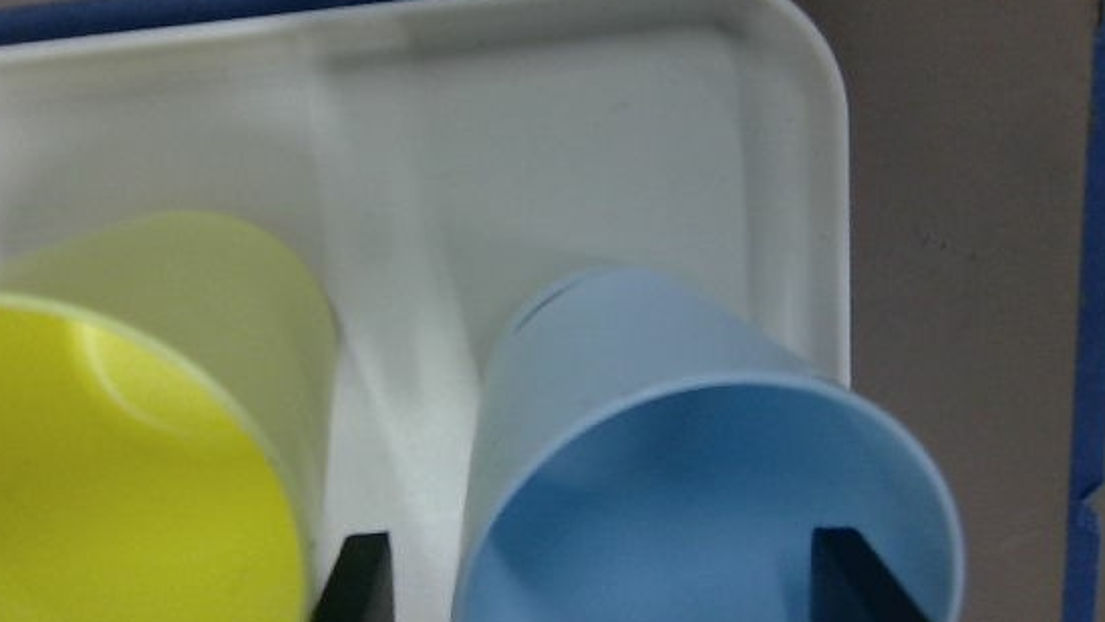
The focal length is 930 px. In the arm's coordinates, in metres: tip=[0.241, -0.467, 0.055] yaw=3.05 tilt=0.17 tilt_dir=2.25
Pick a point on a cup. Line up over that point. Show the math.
Cup: pixel (663, 457)
Spot straight below the gripper: (549, 418)
Gap right in the image: about 0.025 m
Gap up in the image: about -0.008 m
Image right, in the arm's axes = (cos(yaw), sin(yaw)) = (cos(3.05), sin(3.05)) = (-0.996, 0.091)
Image up, in the arm's axes = (-sin(yaw), cos(yaw)) = (-0.091, -0.996)
Move = gap right * image right + gap up * image up = 0.025 * (-0.996, 0.091) + (-0.008) * (-0.091, -0.996) = (-0.024, 0.010) m
Goal = tip + move = (0.241, -0.467) + (-0.024, 0.010) = (0.217, -0.457) m
Length of the move = sqrt((-0.024)^2 + 0.010^2) = 0.026 m
Lined up to begin with (within 0.02 m)? 0.026 >= 0.02, so no
